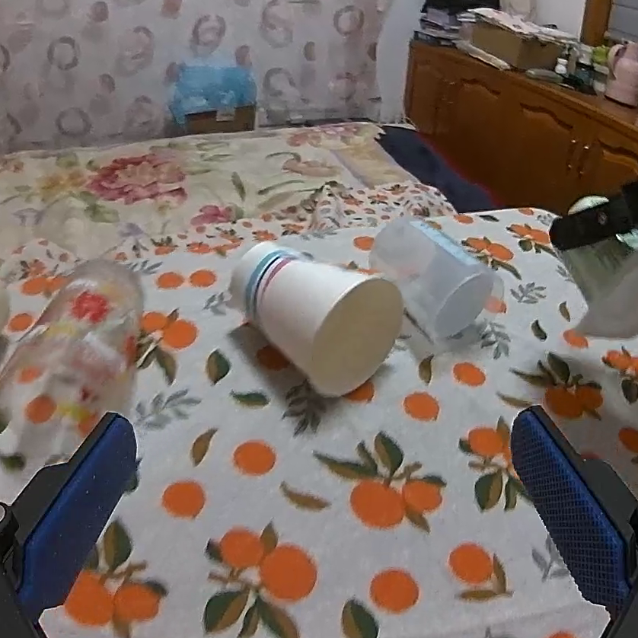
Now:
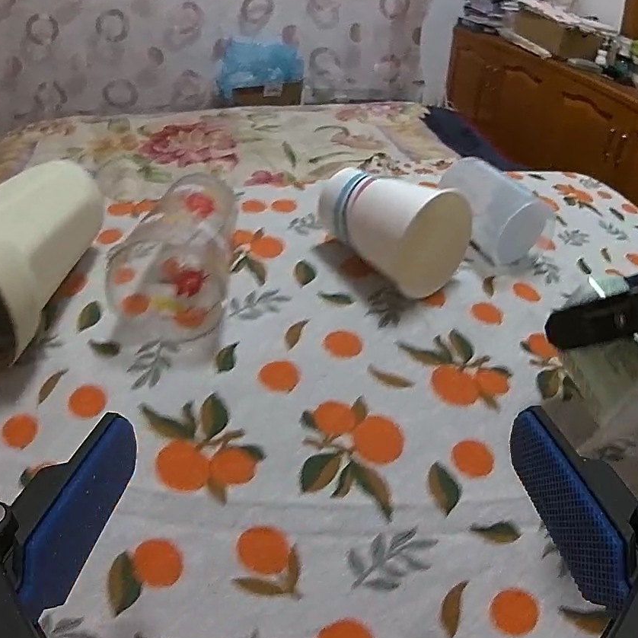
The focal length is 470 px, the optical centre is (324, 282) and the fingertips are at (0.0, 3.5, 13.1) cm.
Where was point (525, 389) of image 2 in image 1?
[460, 501]
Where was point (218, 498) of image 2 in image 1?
[122, 635]
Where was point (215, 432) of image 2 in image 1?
[118, 563]
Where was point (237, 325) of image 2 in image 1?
[142, 436]
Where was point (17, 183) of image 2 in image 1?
out of view
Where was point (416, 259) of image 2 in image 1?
[335, 353]
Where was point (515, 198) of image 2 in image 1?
[456, 268]
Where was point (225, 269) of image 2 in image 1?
[132, 366]
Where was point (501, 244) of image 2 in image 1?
[439, 323]
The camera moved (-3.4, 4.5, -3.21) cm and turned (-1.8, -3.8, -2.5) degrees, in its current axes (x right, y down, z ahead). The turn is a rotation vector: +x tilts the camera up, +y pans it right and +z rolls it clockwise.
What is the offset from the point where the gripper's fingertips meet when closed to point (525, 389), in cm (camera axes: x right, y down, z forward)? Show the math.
Match in image 1: (460, 501)
Lens distortion: too large to triangulate
Depth ≈ 23.5 cm
Right of the camera ≈ 10.9 cm
Down from the camera ≈ 5.9 cm
Offset = (right, down, depth) - fingertips = (10.9, 5.9, 23.5) - (0.0, 3.5, 13.1) = (10.9, 2.4, 10.4) cm
Between the fingers? no
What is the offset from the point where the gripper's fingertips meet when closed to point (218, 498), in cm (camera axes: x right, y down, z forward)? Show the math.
Match in image 1: (122, 635)
Lens distortion: too large to triangulate
Depth ≈ 17.9 cm
Right of the camera ≈ -4.5 cm
Down from the camera ≈ 9.1 cm
Offset = (right, down, depth) - fingertips = (-4.5, 9.1, 17.9) - (0.0, 3.5, 13.1) = (-4.5, 5.6, 4.8) cm
Between the fingers? no
